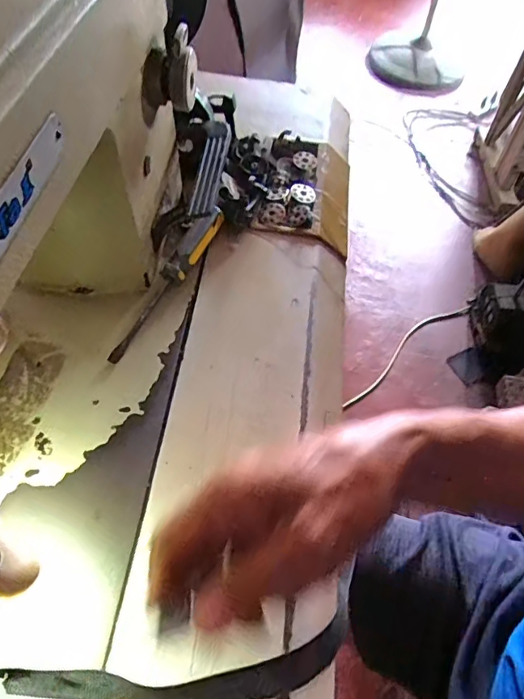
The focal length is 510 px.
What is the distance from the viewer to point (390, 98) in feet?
6.45

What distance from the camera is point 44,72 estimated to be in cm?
22.1

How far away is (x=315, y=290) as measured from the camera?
43.5cm

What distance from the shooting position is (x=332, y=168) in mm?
532

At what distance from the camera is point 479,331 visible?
4.444ft

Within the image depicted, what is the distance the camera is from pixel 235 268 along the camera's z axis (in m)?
0.44

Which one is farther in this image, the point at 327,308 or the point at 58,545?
the point at 327,308

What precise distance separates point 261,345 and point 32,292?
7.42 inches

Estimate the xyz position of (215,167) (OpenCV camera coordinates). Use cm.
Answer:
(-3.7, -14.6, 41.0)

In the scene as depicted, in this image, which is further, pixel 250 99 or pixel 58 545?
pixel 250 99

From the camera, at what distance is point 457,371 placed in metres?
1.40

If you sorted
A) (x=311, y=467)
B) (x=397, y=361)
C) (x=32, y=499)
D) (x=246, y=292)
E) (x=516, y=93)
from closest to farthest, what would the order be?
1. (x=311, y=467)
2. (x=32, y=499)
3. (x=246, y=292)
4. (x=397, y=361)
5. (x=516, y=93)

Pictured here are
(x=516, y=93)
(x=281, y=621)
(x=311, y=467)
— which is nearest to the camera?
(x=311, y=467)

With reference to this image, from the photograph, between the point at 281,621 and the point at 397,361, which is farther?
the point at 397,361

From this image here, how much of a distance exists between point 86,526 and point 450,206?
175.2cm

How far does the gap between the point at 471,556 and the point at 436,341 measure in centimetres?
104.2

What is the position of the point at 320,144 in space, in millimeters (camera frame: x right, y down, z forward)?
(63, -220, 548)

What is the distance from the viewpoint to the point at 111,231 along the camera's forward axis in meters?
0.37

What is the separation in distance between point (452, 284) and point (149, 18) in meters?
1.33

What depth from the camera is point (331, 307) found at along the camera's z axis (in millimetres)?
439

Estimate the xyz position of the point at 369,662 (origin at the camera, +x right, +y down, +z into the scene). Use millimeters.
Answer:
(108, 312, 510)

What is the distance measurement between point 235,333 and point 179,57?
0.20 metres

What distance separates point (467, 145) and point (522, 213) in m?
0.68
